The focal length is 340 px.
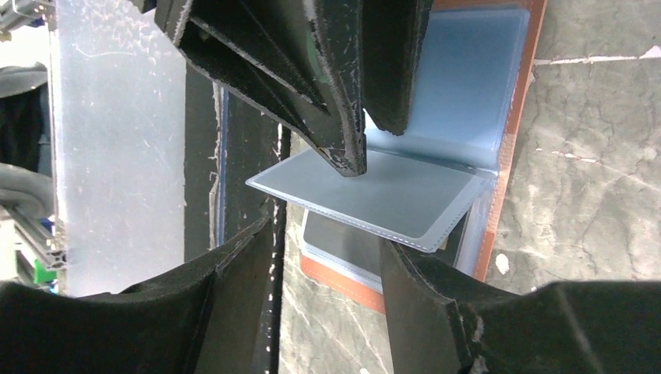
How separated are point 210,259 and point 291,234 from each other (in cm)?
12.9

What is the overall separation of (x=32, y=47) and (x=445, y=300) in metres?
1.003

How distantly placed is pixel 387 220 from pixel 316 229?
7.9 cm

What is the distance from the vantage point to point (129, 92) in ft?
1.175

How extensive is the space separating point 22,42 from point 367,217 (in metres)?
0.978

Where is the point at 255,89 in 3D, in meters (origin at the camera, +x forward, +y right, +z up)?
(0.123, -0.030, 0.035)

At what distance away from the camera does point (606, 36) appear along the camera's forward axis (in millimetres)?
120

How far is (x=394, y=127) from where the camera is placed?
151mm

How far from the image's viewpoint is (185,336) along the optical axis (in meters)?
0.064

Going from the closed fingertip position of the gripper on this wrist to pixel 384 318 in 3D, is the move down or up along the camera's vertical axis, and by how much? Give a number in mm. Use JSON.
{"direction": "down", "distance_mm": 54}

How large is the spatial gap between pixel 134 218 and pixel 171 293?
0.357 metres

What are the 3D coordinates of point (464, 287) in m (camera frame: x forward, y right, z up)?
(0.075, 0.028, -0.023)

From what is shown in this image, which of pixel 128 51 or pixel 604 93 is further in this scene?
pixel 128 51

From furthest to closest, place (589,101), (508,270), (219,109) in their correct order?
(219,109)
(508,270)
(589,101)

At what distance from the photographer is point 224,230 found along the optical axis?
27.1 centimetres

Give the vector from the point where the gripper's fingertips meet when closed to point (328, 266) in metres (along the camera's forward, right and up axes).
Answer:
(0.044, 0.001, -0.027)

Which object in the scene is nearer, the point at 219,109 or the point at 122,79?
the point at 219,109

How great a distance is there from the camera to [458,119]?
0.139 meters

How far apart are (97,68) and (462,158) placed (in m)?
0.463

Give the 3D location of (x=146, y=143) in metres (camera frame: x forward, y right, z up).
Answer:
(0.341, -0.192, 0.042)

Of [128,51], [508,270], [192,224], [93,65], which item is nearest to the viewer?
[508,270]

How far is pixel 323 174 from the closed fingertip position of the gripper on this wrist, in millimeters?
24

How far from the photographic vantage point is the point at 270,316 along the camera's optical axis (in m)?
0.245

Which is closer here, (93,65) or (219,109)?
(219,109)

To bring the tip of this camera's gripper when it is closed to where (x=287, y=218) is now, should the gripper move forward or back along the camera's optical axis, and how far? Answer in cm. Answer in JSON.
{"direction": "forward", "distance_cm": 7.8}

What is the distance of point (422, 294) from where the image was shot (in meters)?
0.070

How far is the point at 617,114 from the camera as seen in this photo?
120 millimetres
